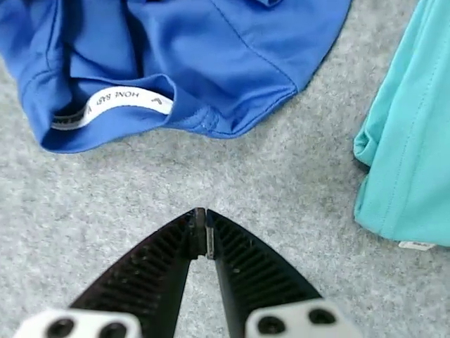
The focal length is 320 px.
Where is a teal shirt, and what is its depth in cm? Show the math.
Pixel: (402, 141)
Opposite edges: (401, 39), (401, 240)
Span in pixels = 240 - 39 = 201 px
Real span ~ 9.0 cm
Distance from the camera = focal length * real span / span in pixels = 320 * 9.0 / 201 = 14.3 cm
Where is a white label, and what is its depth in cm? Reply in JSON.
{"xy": [111, 98], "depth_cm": 14.9}
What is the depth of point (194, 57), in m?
0.157
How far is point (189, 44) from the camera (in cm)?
15.5
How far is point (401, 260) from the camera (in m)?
0.167
